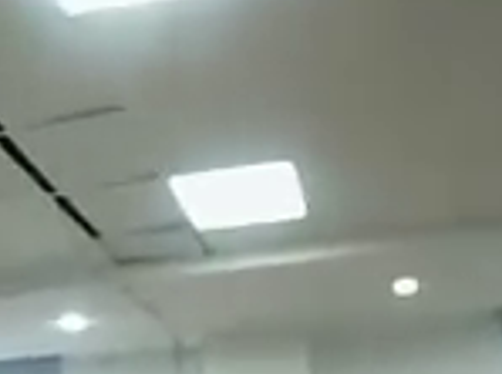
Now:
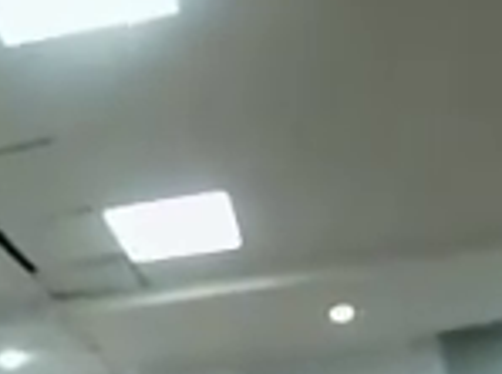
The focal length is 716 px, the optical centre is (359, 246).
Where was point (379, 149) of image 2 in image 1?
[444, 123]
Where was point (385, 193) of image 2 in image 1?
[450, 167]
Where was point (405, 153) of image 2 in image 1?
[471, 127]
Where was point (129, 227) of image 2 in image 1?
[194, 195]
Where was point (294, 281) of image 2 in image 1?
[358, 252]
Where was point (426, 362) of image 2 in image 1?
[488, 336]
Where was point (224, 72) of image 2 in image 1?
[288, 43]
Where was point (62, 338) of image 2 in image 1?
[124, 303]
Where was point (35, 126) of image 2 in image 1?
[99, 94]
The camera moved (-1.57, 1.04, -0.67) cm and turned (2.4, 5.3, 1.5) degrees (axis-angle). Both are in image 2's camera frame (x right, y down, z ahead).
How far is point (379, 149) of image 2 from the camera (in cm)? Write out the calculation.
In image 1: (444, 123)
Lens distortion: small
With the camera's turn undone = (444, 123) rotated by (-2.4, -5.3, -1.5) degrees = (374, 153)
Shift in x = 374 - 379 = -5 px, too small to triangulate
Depth by eye ≈ 317.4 cm
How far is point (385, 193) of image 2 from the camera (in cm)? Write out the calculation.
In image 1: (450, 167)
Lens distortion: small
With the camera's turn undone = (450, 167) rotated by (-2.4, -5.3, -1.5) degrees = (381, 196)
Shift in x = 381 - 385 = -4 px, too small to triangulate
Depth by eye ≈ 358.7 cm
